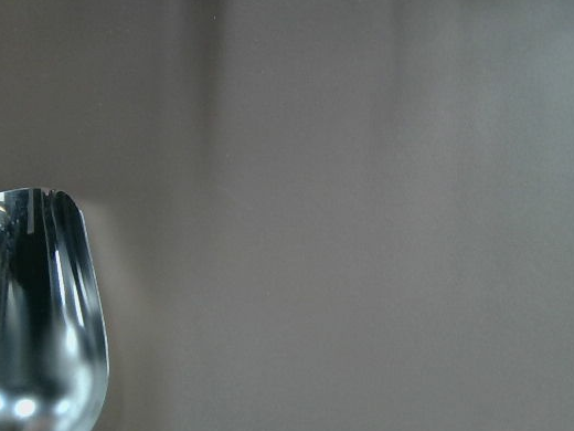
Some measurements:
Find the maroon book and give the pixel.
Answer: Not in view
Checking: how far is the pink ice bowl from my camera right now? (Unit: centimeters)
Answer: Pink ice bowl not visible
Locate a metal scoop with one point.
Answer: 12,332
